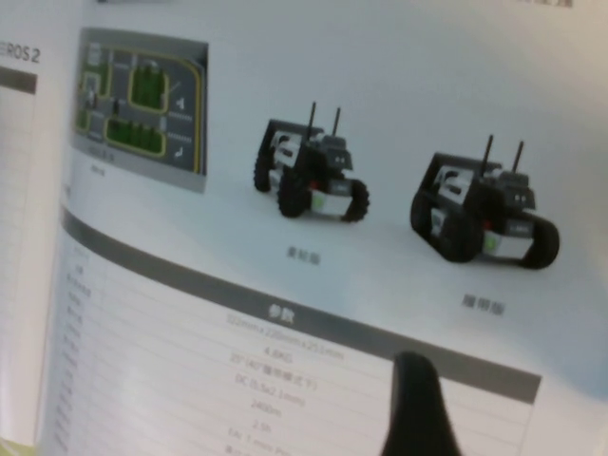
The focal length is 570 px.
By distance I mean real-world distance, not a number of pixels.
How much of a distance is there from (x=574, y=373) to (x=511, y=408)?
0.62 inches

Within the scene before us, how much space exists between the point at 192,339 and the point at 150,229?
35mm

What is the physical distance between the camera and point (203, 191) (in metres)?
0.161

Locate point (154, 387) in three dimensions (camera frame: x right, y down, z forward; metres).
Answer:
(-0.045, 0.045, 0.178)

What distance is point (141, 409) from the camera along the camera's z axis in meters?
0.182

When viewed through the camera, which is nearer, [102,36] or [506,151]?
[506,151]

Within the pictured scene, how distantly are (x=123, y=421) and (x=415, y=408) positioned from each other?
0.414ft

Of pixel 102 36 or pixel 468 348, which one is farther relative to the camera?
pixel 102 36

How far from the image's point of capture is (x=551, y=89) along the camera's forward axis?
121mm

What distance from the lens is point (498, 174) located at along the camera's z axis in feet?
0.419

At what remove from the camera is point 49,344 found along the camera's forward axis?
0.709ft

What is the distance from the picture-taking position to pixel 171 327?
17.2 cm

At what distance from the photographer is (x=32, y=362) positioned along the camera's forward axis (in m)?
0.230

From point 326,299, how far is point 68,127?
0.111 meters

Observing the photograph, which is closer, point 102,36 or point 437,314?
point 437,314

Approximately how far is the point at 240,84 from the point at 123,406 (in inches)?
4.26

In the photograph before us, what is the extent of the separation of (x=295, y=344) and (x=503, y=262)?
57mm

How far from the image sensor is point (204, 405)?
169mm

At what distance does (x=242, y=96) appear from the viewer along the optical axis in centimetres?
15.2

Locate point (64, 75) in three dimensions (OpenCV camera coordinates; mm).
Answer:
(-81, -57, 199)

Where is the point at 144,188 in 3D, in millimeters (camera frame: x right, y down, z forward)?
(-46, -16, 171)
